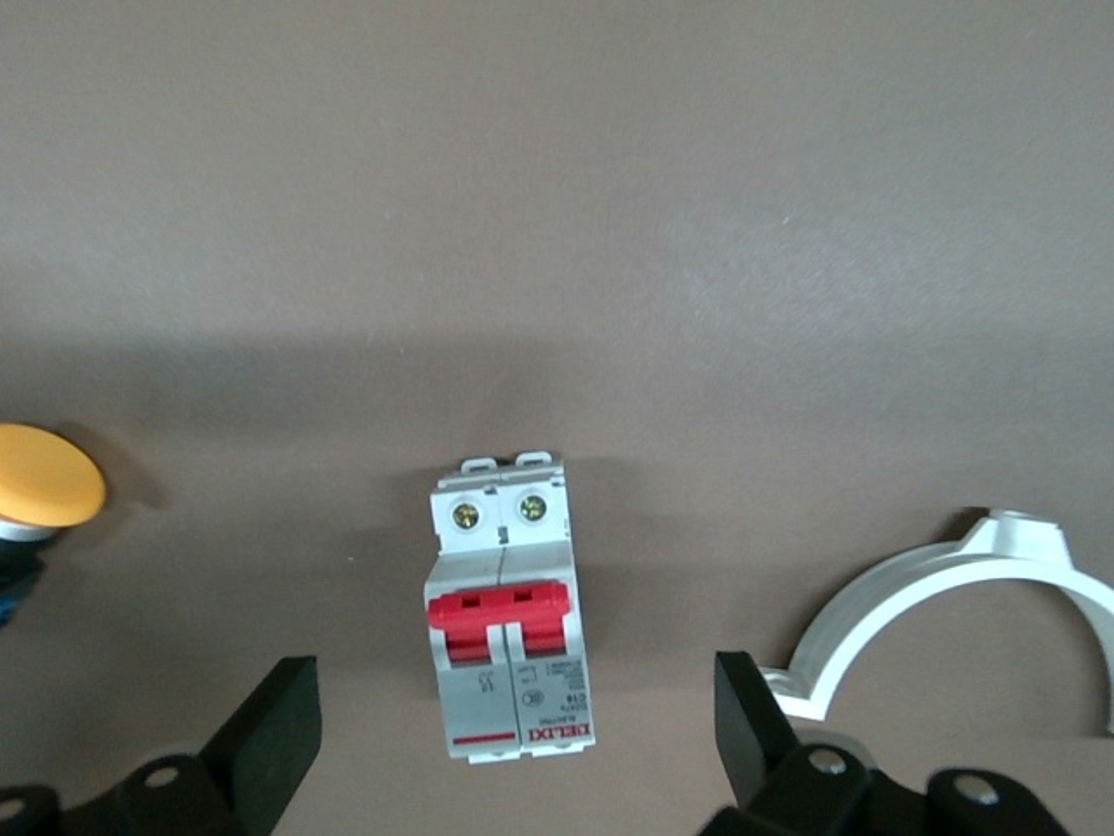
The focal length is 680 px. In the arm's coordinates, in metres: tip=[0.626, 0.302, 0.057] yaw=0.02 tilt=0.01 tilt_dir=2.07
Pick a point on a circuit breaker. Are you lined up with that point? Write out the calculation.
Circuit breaker: at (509, 610)
Spot straight below the gripper: (517, 666)
Error right in the image ≈ -0.001 m
Error up in the image ≈ 0.020 m
Image right, in the arm's axes = (cos(yaw), sin(yaw)) = (cos(0.02), sin(0.02)) = (1.000, 0.020)
Image up, in the arm's axes = (-sin(yaw), cos(yaw)) = (-0.020, 1.000)
Move = error right × image right + error up × image up = -0.001 × (1.000, 0.020) + 0.020 × (-0.020, 1.000) = (-0.001, 0.020) m
Target = tip + move = (0.626, 0.302) + (-0.001, 0.020) = (0.625, 0.322) m
Distance to move = √((-0.001)² + 0.020²) = 0.02002 m
Lined up (within 0.02 m)? 0.02002 ≥ 0.02, so no
